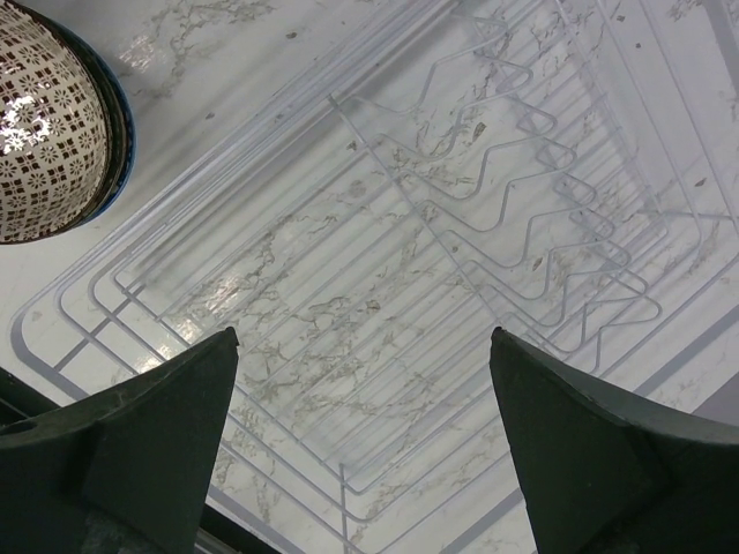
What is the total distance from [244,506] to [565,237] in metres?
0.37

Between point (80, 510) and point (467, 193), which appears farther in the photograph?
point (467, 193)

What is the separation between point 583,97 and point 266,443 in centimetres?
39.3

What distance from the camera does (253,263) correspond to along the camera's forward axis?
345mm

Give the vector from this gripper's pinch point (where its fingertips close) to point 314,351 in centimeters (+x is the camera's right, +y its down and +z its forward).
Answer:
(-4.2, 4.0, 22.6)

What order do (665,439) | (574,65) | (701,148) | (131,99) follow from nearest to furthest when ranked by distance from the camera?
1. (665,439)
2. (131,99)
3. (574,65)
4. (701,148)

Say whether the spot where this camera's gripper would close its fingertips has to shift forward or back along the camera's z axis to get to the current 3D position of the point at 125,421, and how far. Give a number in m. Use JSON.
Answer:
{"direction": "back", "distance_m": 0.068}

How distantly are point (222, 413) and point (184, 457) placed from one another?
0.092 ft

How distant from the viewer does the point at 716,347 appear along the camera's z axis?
474 millimetres

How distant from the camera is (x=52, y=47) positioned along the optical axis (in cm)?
20.2

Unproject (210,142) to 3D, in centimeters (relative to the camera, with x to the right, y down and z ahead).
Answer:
(-11.0, -9.5, 31.4)

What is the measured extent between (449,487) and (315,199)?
0.31 m

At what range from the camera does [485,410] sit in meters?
0.43

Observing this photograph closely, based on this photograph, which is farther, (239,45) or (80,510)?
(239,45)

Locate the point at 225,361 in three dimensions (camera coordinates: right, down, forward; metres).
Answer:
(-0.044, 0.026, 0.139)

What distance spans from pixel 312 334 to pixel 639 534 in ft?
1.03

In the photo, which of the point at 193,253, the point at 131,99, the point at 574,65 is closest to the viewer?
the point at 131,99

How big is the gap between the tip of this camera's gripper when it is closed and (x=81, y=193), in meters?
0.17

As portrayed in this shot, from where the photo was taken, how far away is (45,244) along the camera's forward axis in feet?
1.02

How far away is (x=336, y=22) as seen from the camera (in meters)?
0.31

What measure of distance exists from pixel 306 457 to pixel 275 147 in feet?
0.88

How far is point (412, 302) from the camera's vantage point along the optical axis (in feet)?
1.25

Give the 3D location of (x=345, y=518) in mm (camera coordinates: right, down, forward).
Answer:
(-21, 231, 430)

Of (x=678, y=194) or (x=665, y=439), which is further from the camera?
(x=678, y=194)

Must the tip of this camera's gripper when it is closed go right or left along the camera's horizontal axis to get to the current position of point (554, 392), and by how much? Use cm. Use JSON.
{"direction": "right", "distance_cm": 4.3}

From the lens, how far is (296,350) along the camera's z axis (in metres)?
0.37

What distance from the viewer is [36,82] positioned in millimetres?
198
